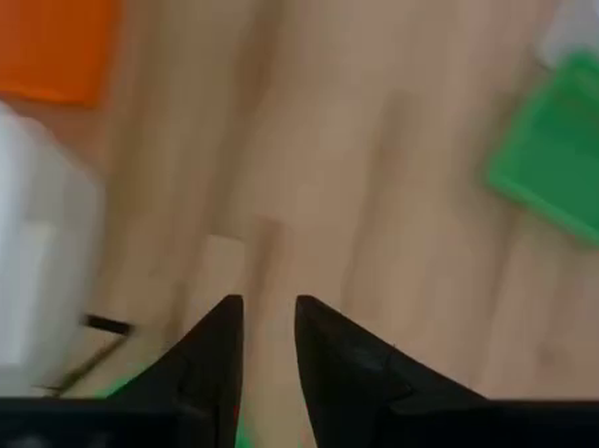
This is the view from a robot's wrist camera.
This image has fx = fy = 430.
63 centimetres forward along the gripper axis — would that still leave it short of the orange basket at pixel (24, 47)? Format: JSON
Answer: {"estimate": false}
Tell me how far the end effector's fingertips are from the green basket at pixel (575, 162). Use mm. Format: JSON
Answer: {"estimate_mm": 411}
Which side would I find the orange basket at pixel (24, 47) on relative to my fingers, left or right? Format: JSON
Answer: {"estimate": "left"}
